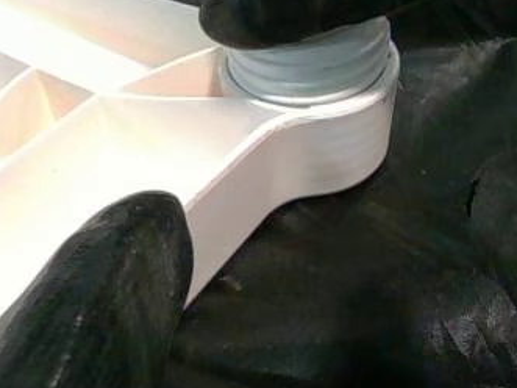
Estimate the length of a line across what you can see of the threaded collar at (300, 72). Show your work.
Actual size ~ 4.0 cm
Endpoints: (238, 86), (388, 53)
Size in the image = sqrt((388 - 238)**2 + (86 - 53)**2) = 154 px
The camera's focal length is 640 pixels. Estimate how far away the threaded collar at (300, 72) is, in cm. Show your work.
Depth = focal length * actual size / size in the image = 640 * 4.0 / 154 = 16.6 cm
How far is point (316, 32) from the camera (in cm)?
14.8
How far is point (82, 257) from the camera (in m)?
0.074
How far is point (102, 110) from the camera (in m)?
0.165
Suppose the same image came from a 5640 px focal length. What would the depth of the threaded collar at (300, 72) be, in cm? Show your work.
Depth = focal length * actual size / size in the image = 5640 * 4.0 / 154 = 146.5 cm
